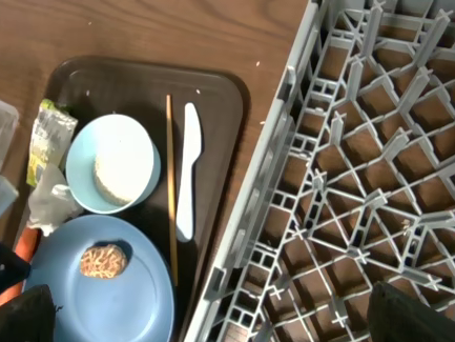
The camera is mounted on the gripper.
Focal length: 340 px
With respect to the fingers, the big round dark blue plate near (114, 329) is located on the left.
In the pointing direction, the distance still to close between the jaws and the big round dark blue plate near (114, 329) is 23.8 cm.
